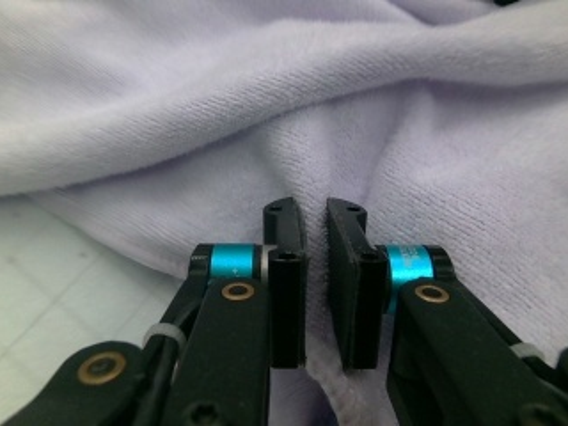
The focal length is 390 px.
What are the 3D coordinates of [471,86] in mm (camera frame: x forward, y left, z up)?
(142, -68, 46)

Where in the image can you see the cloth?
(164, 87)

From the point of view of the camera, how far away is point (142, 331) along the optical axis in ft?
0.387

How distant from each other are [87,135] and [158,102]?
2.2cm

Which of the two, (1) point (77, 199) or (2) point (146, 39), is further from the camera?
(2) point (146, 39)

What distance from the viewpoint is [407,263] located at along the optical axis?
0.082 m

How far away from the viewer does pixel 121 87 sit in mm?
132

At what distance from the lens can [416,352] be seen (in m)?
0.065

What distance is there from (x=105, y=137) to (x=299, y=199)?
0.186 feet

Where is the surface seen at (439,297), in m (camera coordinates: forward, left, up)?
(0.073, -0.029, -0.016)

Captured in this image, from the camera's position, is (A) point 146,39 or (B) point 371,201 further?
(A) point 146,39

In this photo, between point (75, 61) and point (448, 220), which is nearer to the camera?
point (448, 220)

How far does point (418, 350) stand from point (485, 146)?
9.0cm

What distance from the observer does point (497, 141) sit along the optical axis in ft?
0.430

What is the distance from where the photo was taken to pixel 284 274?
0.262ft

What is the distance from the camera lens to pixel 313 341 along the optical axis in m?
0.091

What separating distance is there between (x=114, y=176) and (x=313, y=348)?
77 mm

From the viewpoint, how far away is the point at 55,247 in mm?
129
